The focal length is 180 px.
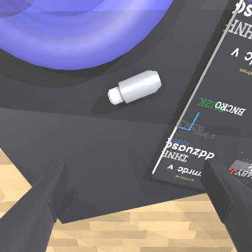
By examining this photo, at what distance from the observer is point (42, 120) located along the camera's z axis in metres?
0.21

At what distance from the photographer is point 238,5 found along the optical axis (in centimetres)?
15.8

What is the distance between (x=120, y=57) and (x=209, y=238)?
33.4 cm

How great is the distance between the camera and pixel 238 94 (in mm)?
188

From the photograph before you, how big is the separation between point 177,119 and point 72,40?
0.444 feet

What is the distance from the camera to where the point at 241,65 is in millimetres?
174

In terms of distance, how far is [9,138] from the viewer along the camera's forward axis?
21.8 centimetres

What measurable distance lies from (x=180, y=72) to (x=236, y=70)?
5.0 centimetres

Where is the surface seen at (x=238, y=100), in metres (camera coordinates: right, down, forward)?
(0.112, -0.026, 0.191)

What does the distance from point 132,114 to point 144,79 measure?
5.0 centimetres

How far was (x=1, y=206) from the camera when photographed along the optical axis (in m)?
0.28

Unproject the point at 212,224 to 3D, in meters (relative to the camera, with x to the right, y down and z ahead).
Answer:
(0.140, 0.160, 0.307)

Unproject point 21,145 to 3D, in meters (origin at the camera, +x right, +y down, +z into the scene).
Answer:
(-0.131, 0.024, 0.223)

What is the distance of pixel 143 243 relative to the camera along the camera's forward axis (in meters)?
0.33

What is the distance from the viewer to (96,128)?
0.21 m

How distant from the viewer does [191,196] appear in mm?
274
